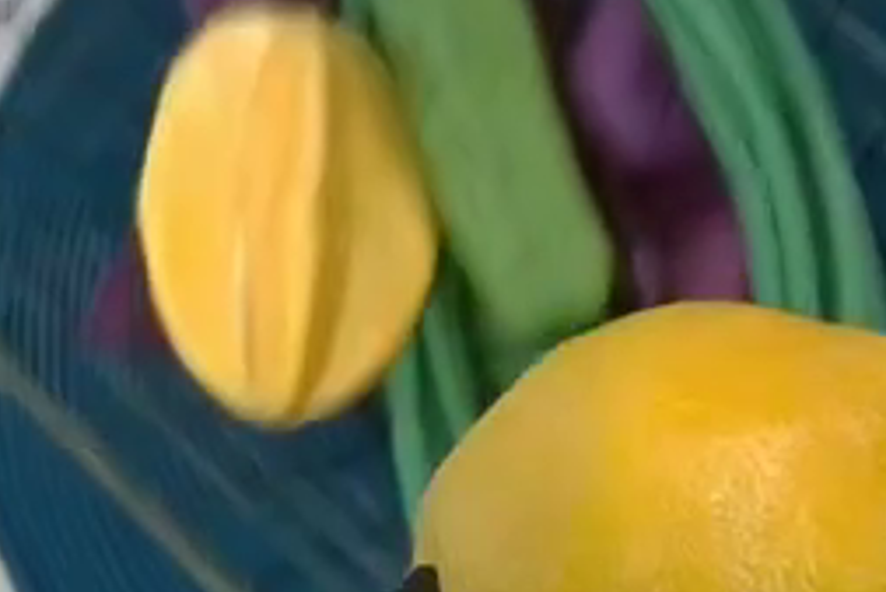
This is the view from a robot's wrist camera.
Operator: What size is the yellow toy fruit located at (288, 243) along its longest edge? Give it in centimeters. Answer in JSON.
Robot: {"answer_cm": 10.1}
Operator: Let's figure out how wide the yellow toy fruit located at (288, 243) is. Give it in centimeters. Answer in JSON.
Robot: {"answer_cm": 6.9}
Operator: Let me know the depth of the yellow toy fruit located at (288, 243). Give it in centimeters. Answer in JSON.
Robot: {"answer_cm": 26.4}
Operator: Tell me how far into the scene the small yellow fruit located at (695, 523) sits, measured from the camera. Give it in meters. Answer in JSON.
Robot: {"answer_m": 0.084}
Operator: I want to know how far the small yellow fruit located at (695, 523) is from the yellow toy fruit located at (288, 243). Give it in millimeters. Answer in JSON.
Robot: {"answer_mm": 200}
